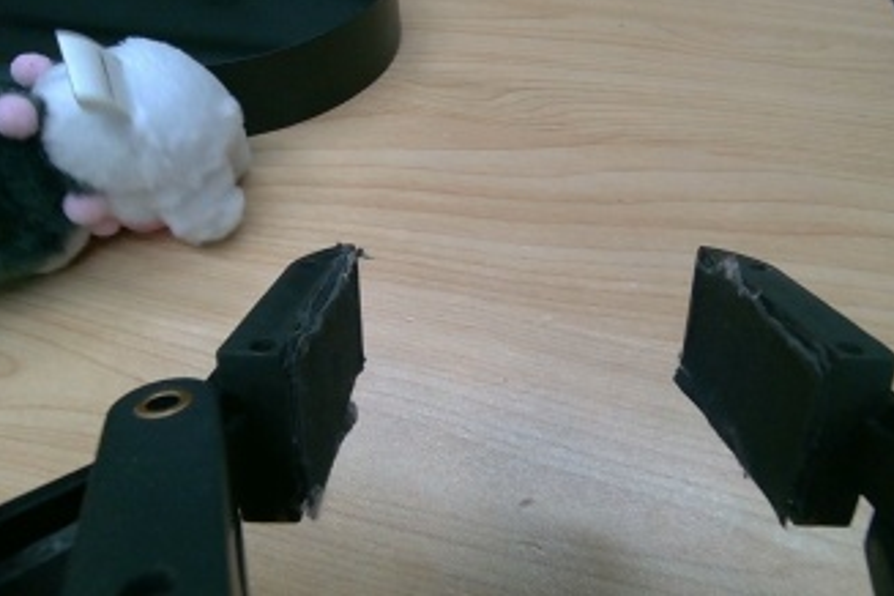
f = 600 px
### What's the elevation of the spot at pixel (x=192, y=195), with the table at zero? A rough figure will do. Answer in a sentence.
It's 0.02 metres up.

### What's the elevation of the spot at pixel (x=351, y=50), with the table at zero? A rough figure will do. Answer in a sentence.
Its height is 0.02 metres.

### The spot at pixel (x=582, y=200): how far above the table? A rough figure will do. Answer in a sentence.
Its height is 0.00 metres.

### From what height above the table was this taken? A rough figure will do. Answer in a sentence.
The camera is at 0.13 metres.

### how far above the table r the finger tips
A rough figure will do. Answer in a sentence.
I'd estimate 0.04 metres.

